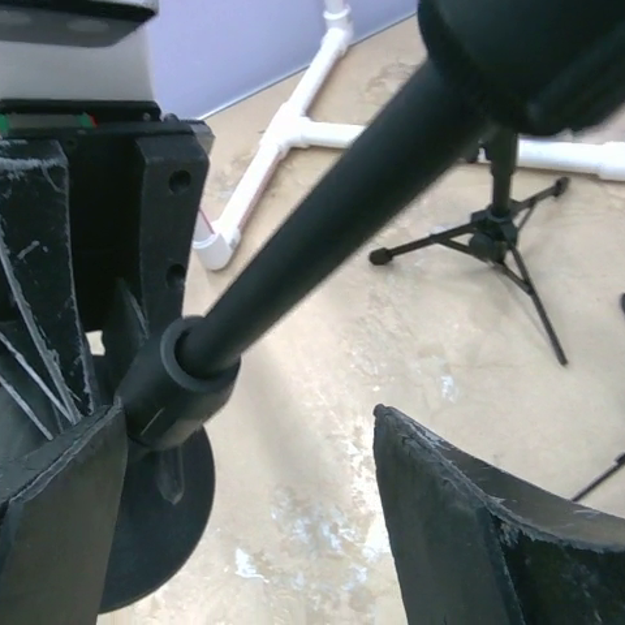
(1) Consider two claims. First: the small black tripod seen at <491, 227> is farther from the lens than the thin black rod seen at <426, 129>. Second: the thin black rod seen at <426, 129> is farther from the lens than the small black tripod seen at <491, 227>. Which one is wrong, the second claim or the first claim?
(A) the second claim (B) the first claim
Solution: A
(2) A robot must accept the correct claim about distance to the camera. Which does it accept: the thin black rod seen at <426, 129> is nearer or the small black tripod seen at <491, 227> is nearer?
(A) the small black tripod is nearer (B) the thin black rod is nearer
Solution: B
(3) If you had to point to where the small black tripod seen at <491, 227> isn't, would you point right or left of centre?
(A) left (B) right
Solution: A
